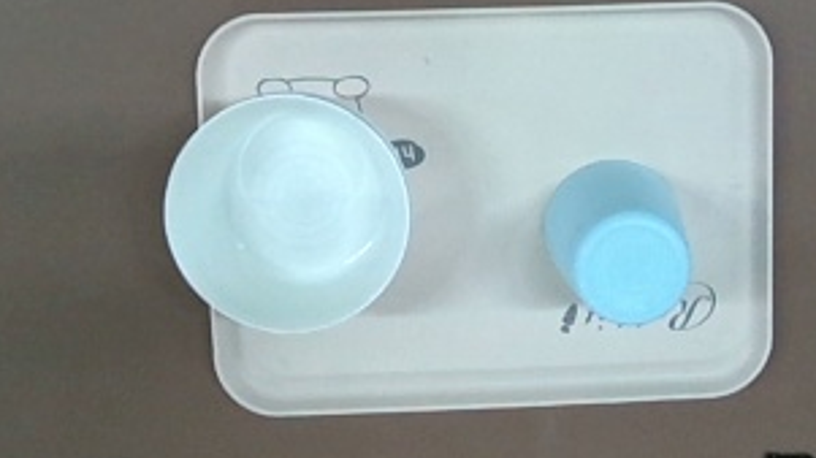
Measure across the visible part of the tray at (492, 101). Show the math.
Physical size ≈ 21.9 cm
Edges: (482, 11), (492, 404)
Size in the image = √((492 - 482)² + (404 - 11)²) = 393 px
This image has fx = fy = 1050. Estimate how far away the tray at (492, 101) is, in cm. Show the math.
Depth = focal length × physical size / size in the image = 1050 × 21.9 / 393 = 58.5 cm
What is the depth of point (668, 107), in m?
0.572
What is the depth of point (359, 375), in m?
0.582
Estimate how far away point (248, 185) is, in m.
0.551
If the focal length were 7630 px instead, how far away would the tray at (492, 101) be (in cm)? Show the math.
Depth = focal length × physical size / size in the image = 7630 × 21.9 / 393 = 425.2 cm
